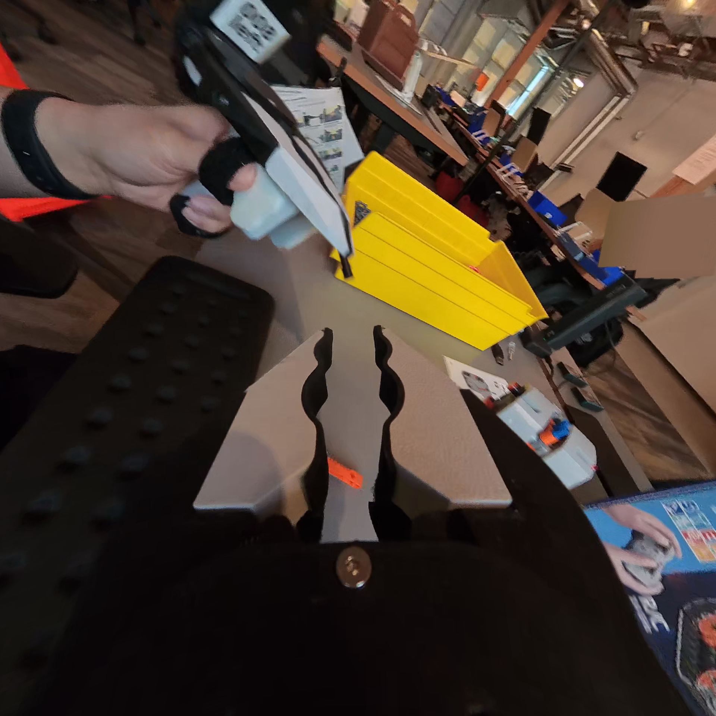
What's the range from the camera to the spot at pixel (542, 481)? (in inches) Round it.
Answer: Maybe 3 inches.
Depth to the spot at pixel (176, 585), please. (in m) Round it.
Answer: 0.05 meters from the camera.
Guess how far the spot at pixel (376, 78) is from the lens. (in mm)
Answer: 1321 millimeters from the camera.
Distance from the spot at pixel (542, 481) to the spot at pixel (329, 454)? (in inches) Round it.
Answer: About 7 inches.
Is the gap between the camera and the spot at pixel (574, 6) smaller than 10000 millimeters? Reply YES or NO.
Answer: YES
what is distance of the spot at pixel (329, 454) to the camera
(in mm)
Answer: About 232 millimeters from the camera.
